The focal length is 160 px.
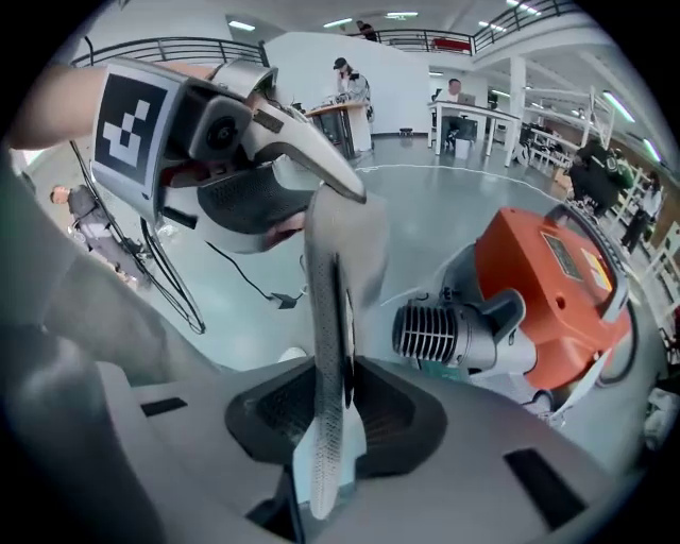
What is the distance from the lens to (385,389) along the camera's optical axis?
66mm

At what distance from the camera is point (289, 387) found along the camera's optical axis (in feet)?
0.212

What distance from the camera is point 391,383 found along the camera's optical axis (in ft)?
0.212

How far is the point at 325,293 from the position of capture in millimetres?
96

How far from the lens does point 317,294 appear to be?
95mm

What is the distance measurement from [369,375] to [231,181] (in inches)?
5.34

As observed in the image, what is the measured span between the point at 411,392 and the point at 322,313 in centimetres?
6.2

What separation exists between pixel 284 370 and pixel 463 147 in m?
2.663

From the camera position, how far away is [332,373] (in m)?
0.093

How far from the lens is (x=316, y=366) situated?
0.091m

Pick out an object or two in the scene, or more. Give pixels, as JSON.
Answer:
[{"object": "orange vacuum cleaner", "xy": [554, 288]}]

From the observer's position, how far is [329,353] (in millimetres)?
94

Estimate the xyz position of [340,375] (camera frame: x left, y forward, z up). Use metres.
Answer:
(-0.001, 0.095, -0.066)

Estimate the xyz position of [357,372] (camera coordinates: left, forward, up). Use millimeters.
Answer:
(-11, 93, -62)
